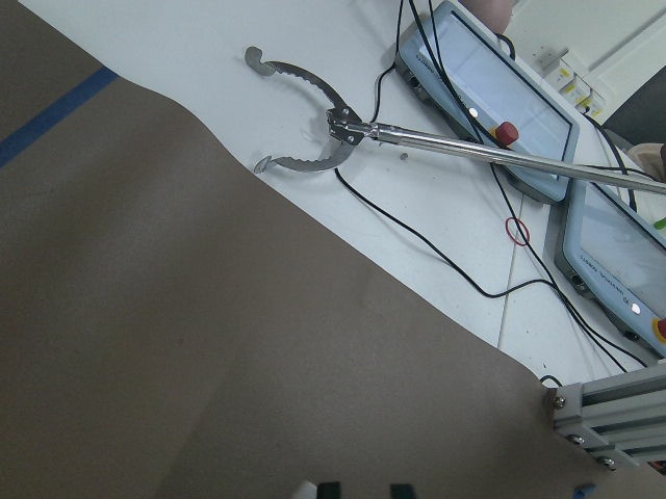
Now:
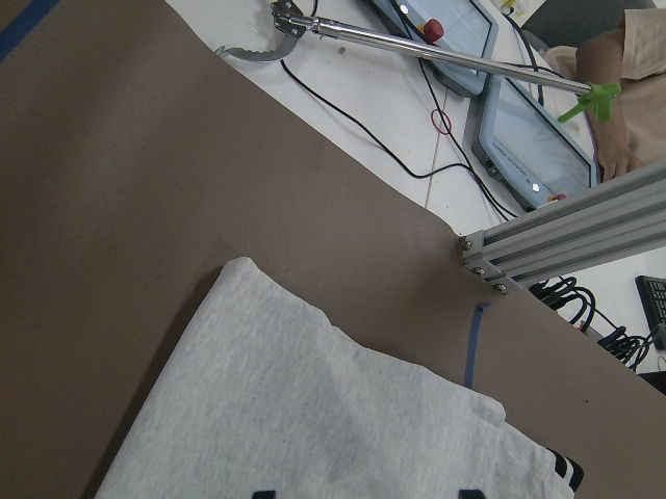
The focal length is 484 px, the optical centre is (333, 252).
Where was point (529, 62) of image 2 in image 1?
[615, 164]
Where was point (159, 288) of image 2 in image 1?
[128, 482]
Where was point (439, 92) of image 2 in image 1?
[514, 198]
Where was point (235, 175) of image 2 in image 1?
[255, 316]
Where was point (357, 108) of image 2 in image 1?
[419, 218]
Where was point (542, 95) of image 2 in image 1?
[634, 199]
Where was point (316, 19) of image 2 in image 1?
[376, 125]
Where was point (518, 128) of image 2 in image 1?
[610, 238]
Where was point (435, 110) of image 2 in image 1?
[510, 218]
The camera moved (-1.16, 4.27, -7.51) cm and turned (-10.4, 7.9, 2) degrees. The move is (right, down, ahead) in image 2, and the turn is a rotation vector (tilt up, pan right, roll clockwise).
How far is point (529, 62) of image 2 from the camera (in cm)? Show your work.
Match in image 1: (615, 164)
Lens distortion: small
With the camera's turn undone = (615, 164) rotated by (10.4, -7.9, -2) degrees = (539, 70)
Disparity in x = 539 - 529 = 10 px
Pixels from centre = 539 - 333 = 206 px
Depth = (focal length * move right - pixels from centre * move ahead) / disparity = (484 * (-1.16) - 206 * (-7.51)) / 10 = (-561.44 - (-1547.06)) / 10 = 985.62 / 10 = 98.6 cm
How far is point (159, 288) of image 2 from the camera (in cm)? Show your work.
Match in image 1: (128, 482)
Lens distortion: small
With the camera's turn undone = (128, 482) rotated by (10.4, -7.9, -2) degrees = (69, 401)
Disparity in y = 401 - 288 = 113 px
Pixels from centre = 401 - 252 = 149 px
Depth = (focal length * move down - pixels from centre * move ahead) / disparity = (484 * 4.27 - 149 * (-7.51)) / 113 = (2066.68 - (-1118.99)) / 113 = 3185.67 / 113 = 28.2 cm
